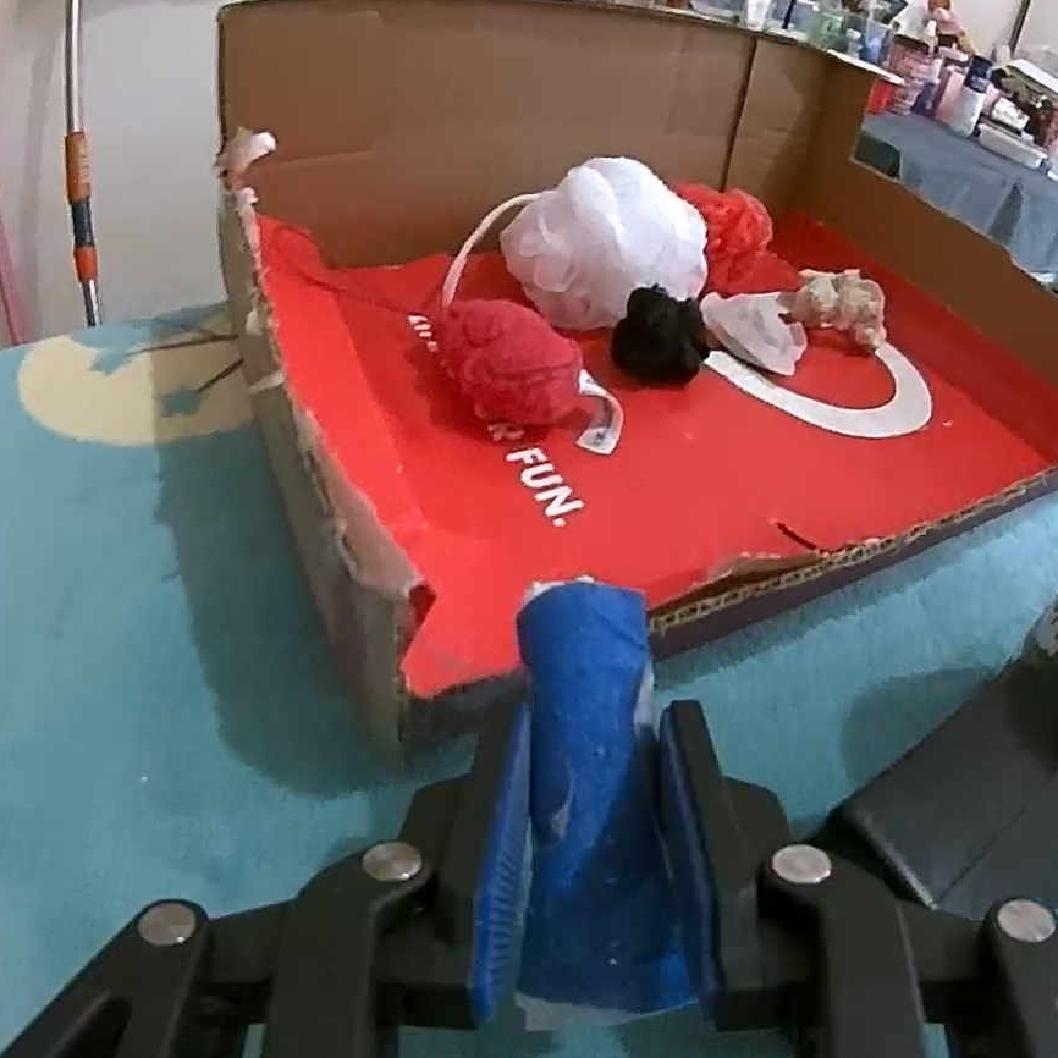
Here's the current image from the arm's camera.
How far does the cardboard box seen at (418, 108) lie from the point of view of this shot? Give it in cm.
approximately 29.9 cm
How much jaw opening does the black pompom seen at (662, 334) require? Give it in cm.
approximately 3.7 cm
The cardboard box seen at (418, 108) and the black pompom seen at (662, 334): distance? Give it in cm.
approximately 16.1 cm
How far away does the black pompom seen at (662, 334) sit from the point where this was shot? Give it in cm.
approximately 28.3 cm
